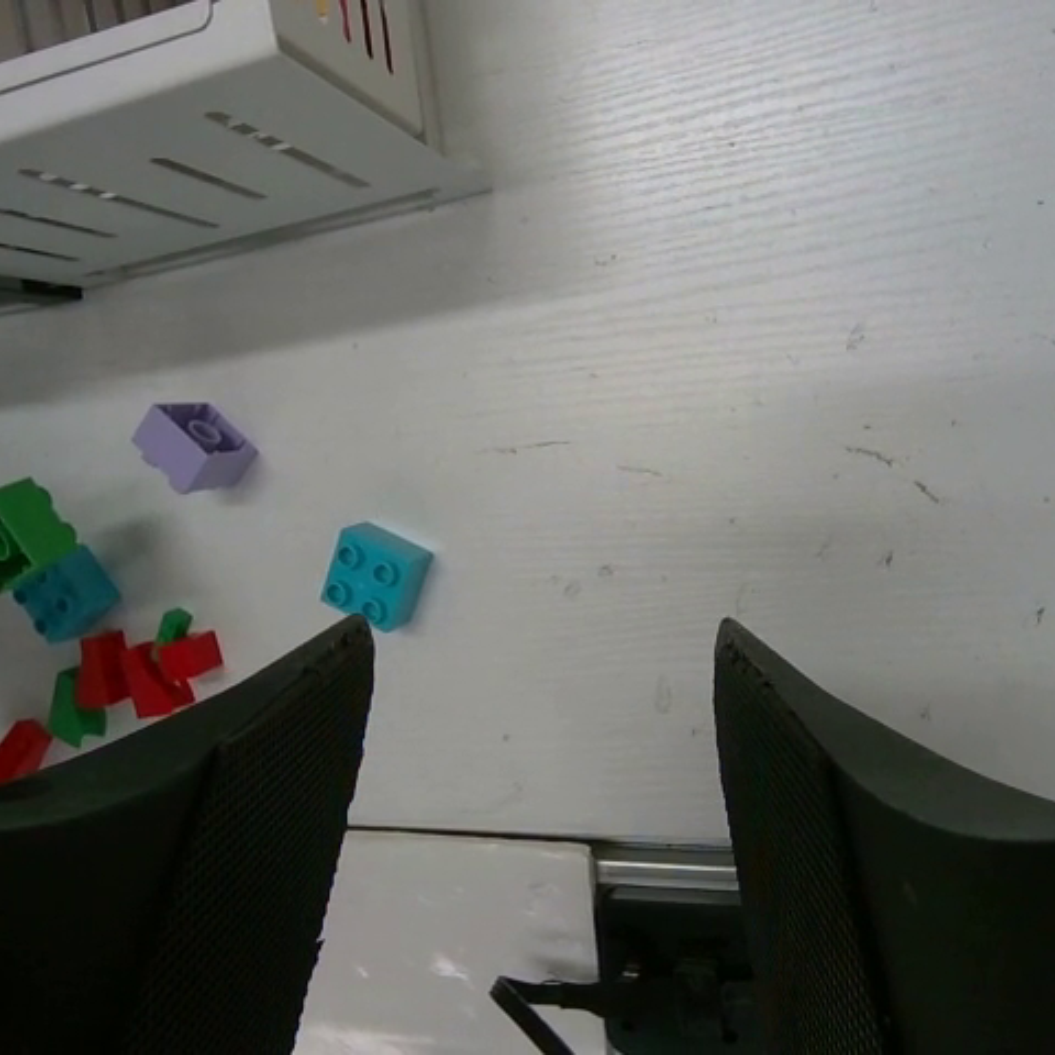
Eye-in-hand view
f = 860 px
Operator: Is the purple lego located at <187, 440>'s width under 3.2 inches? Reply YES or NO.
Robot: YES
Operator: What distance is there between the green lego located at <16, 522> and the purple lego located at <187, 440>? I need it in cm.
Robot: 6.6 centimeters
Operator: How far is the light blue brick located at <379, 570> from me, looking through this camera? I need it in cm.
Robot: 32.9 centimeters
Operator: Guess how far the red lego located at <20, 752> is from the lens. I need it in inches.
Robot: 16.0 inches
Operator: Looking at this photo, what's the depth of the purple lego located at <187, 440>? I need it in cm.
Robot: 32.9 centimeters
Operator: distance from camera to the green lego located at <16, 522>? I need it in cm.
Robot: 31.1 centimeters
